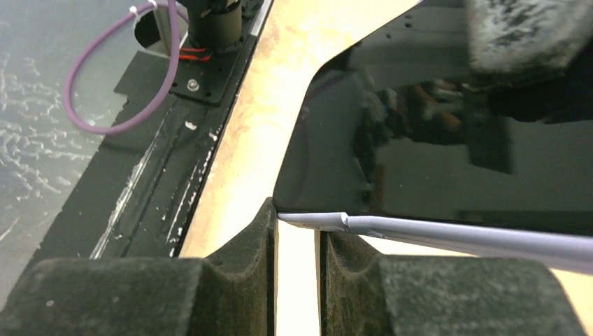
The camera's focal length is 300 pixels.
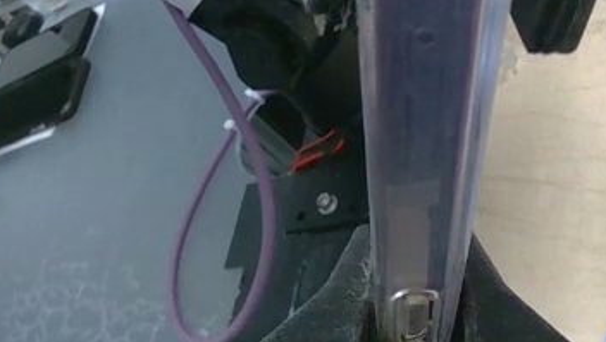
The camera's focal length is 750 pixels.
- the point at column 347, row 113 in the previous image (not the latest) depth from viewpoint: 3.8 inches.
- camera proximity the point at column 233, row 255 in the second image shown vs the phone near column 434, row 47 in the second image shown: The phone near column 434, row 47 in the second image shown.
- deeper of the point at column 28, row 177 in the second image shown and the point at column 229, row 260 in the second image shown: The point at column 28, row 177 in the second image shown.
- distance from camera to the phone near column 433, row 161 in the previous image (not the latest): 2.5 inches.
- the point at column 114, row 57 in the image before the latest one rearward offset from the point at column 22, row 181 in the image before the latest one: 2.9 inches.
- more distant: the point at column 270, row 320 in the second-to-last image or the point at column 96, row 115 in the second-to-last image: The point at column 96, row 115 in the second-to-last image.
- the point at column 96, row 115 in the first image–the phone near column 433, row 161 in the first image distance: 14.3 inches.
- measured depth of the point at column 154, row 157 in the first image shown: 12.4 inches.
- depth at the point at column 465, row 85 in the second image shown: 2.5 inches.
